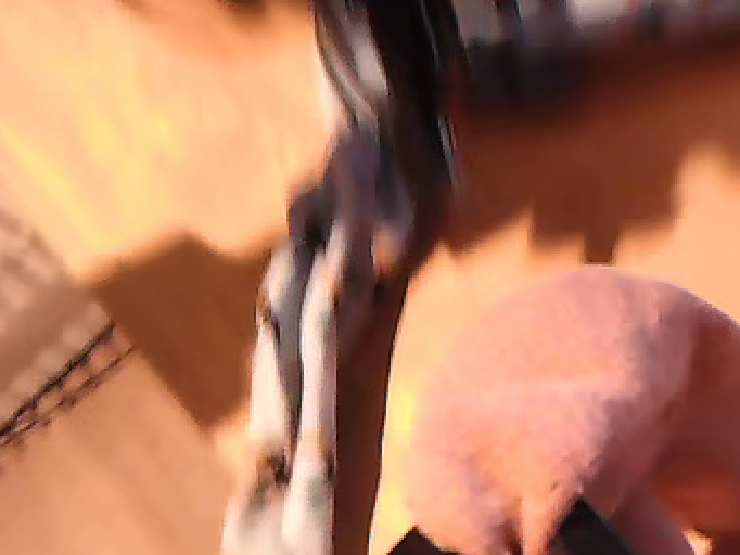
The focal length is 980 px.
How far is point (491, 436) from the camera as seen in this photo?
109mm

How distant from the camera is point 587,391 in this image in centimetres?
11.9

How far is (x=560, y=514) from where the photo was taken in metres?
0.11

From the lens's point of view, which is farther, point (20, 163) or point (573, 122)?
point (20, 163)

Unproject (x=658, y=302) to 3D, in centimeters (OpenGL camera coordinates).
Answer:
(4.4, -0.4, -14.7)

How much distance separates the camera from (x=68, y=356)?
1464mm

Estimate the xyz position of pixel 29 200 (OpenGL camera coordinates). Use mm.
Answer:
(-174, 40, -538)

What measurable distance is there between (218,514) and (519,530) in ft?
4.02

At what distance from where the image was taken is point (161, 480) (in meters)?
1.34

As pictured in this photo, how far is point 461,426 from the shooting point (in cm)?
11.2

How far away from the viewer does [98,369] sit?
145.5 centimetres

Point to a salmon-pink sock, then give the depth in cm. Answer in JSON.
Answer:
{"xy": [621, 397], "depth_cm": 12.1}

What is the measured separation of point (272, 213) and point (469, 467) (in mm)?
370

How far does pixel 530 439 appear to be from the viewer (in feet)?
0.36

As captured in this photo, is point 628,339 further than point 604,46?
No

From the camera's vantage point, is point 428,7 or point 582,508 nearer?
point 582,508

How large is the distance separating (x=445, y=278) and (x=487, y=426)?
0.31m

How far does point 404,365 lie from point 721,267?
0.444 feet
